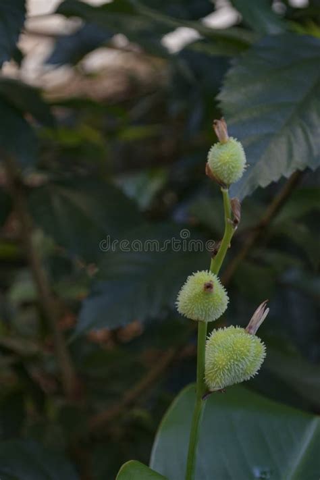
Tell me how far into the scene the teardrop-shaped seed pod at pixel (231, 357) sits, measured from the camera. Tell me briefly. It's roughly 16.0in from the lens.
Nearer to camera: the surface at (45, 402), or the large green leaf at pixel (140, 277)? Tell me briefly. It's the large green leaf at pixel (140, 277).
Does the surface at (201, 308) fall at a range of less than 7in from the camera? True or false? False.
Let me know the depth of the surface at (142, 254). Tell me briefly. The camera is 25.0in from the surface at (142, 254).
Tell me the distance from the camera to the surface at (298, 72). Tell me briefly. Depth: 20.7in.
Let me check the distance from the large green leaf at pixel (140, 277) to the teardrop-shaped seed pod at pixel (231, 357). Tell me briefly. I get 8.7in.
